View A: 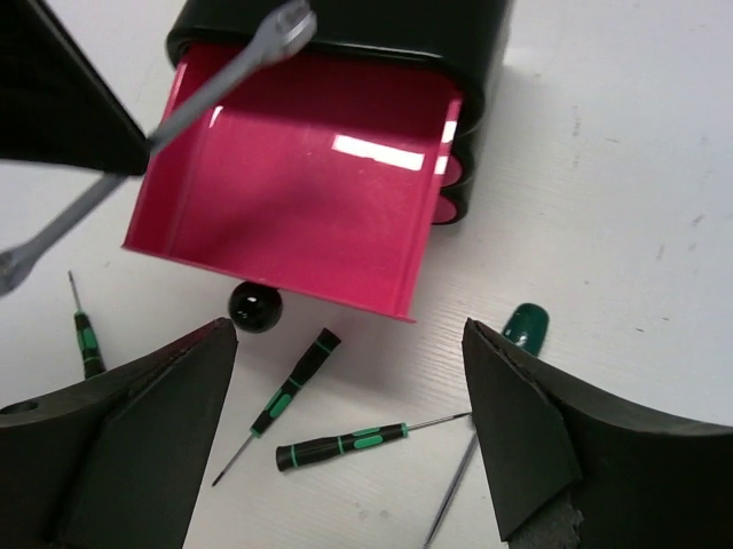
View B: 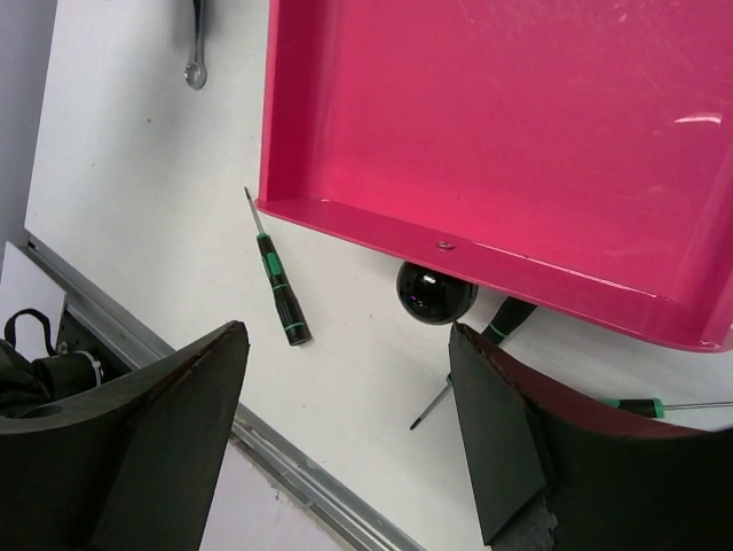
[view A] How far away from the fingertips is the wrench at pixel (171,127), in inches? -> About 4.8 in
